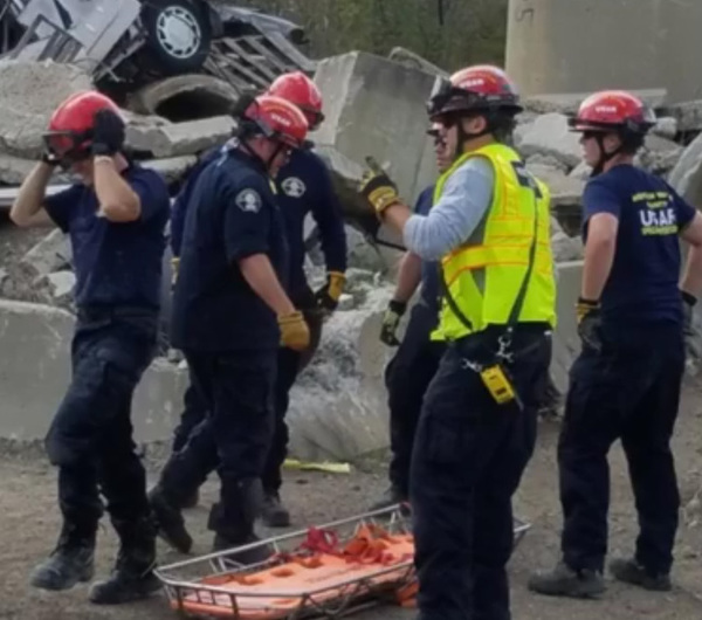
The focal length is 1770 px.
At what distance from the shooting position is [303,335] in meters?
6.71

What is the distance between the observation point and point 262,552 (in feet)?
22.6

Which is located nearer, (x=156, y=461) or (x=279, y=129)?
(x=279, y=129)

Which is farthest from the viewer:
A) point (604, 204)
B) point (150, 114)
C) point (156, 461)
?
point (150, 114)

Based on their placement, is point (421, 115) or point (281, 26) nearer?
point (421, 115)

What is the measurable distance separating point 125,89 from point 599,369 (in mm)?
8254

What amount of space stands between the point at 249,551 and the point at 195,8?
8957 millimetres

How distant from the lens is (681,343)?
707 cm

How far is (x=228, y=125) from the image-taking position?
1220 centimetres

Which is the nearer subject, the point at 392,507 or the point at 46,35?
the point at 392,507

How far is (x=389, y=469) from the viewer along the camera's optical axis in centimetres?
879

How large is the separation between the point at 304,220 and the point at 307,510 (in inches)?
56.2

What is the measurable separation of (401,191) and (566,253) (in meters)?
1.58

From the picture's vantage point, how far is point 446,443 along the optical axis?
5.59 m

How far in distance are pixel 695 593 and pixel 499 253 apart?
231 centimetres

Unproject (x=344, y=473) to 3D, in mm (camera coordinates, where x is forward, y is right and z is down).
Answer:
(9039, -33, 831)

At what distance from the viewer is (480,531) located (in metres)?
5.82

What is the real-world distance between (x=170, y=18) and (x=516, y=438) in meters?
9.66

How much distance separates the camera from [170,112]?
1448 centimetres

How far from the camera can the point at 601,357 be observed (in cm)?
693

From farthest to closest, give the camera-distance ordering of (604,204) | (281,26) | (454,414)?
(281,26), (604,204), (454,414)

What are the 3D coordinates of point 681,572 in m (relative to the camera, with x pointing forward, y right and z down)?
(7.54, 1.40, 1.12)

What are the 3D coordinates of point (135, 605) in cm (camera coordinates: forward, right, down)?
(664, -81, 111)
